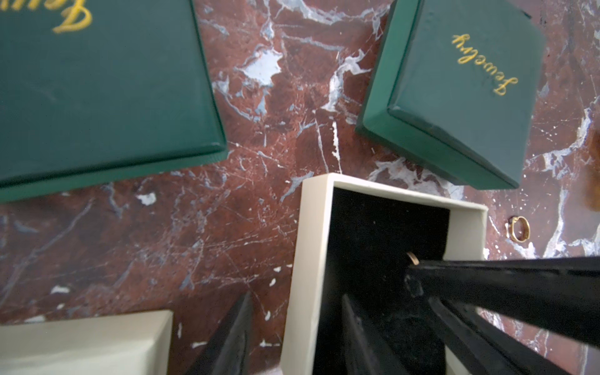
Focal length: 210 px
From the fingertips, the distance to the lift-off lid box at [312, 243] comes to 3 cm.
